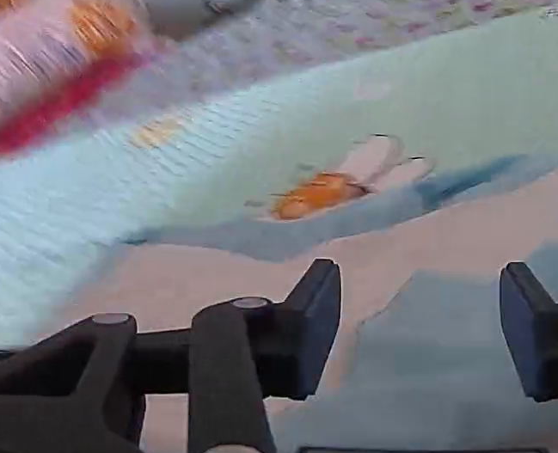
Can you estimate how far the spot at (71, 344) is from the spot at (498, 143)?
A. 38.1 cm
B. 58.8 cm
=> A
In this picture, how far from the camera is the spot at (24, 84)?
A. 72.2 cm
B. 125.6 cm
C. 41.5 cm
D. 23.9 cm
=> B
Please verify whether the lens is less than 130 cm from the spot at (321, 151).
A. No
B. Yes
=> B
